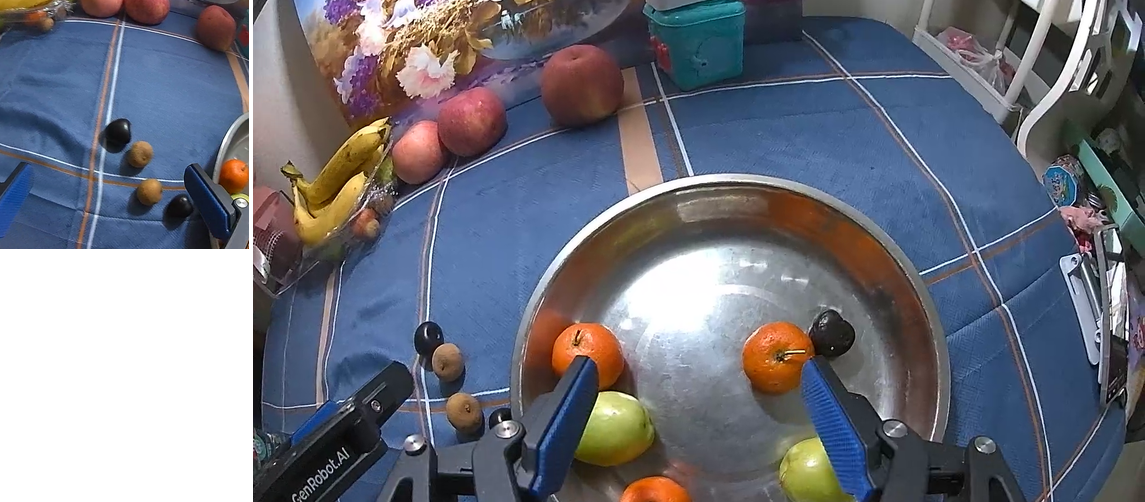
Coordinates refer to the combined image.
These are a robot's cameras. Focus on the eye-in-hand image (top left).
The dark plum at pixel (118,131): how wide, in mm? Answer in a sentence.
The width across the dark plum at pixel (118,131) works out to 26 millimetres.
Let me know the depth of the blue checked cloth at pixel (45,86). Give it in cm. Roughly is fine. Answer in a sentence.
From where the picture was taken, the blue checked cloth at pixel (45,86) is about 21 centimetres away.
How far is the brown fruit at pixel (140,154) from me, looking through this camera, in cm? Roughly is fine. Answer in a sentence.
From where the picture was taken, the brown fruit at pixel (140,154) is about 17 centimetres away.
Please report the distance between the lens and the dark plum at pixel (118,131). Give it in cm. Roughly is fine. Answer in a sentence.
The dark plum at pixel (118,131) lies at roughly 18 centimetres from the camera.
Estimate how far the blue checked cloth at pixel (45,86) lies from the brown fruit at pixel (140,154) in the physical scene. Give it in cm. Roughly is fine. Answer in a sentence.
The distance from the brown fruit at pixel (140,154) to the blue checked cloth at pixel (45,86) is 14 centimetres.
